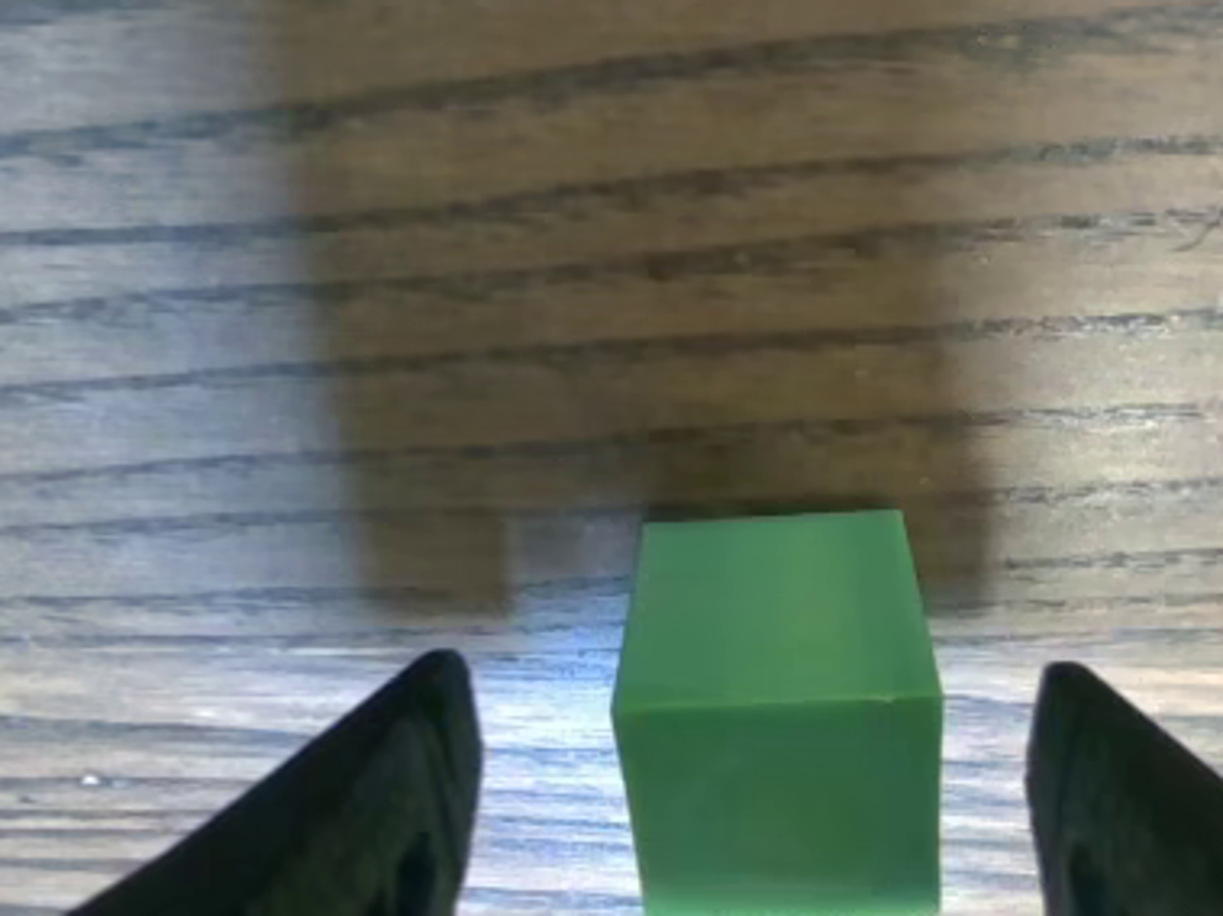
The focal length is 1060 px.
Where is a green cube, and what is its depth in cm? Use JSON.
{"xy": [776, 675], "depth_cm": 8.4}
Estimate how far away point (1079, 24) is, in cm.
8.9
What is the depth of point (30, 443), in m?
0.104
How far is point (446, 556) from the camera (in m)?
0.109
